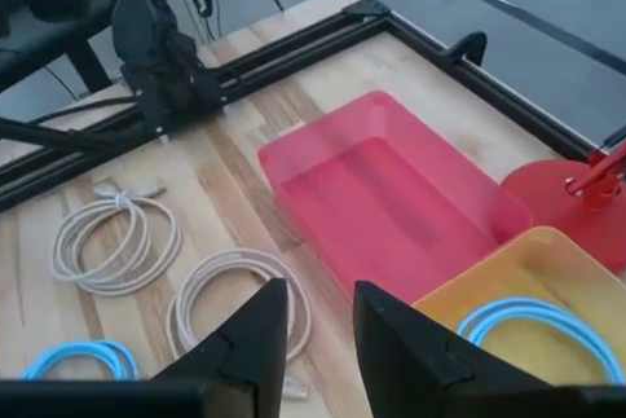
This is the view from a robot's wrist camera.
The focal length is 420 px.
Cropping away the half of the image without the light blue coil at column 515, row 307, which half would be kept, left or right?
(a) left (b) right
(b)
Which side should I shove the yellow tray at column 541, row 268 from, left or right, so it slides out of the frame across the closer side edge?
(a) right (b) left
(b)
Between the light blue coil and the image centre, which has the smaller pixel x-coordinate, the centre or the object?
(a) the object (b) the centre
(b)
